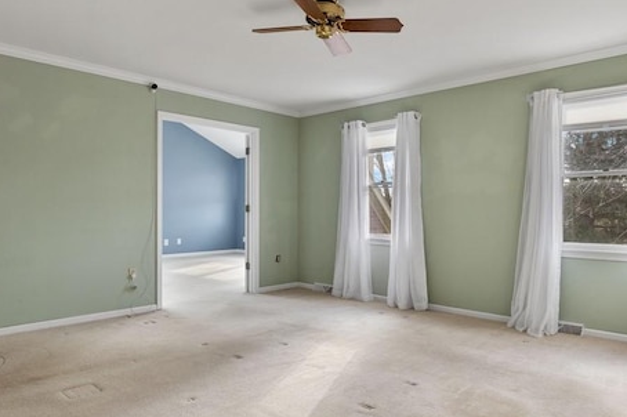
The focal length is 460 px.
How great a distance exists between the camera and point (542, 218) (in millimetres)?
4051

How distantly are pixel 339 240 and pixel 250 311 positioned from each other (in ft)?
4.91

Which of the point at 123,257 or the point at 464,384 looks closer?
the point at 464,384

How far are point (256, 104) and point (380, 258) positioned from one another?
8.52 feet

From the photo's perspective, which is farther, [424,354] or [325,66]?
[325,66]

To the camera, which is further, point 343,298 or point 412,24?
point 343,298

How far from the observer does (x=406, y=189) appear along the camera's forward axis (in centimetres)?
517

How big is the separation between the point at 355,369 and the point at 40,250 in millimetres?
3144

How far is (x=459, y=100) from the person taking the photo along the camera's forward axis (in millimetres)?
4892

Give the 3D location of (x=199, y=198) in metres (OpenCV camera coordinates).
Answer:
(-2.66, -0.23, 11.08)

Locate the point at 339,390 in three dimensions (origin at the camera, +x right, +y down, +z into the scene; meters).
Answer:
(0.16, 1.13, 2.80)

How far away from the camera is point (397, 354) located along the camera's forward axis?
3488 mm

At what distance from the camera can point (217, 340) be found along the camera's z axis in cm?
393

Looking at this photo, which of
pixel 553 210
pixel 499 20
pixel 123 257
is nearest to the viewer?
pixel 499 20

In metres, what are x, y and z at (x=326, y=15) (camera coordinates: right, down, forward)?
(0.09, -1.25, 3.04)

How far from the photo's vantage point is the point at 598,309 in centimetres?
386

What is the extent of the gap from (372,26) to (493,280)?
287 centimetres

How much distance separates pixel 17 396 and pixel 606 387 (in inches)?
143

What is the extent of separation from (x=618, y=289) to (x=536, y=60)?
2190mm

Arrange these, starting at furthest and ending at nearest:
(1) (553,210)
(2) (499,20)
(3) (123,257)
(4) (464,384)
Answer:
(3) (123,257)
(1) (553,210)
(2) (499,20)
(4) (464,384)

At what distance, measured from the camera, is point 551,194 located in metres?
4.01

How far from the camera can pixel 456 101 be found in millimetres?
4912

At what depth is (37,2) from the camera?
331 centimetres
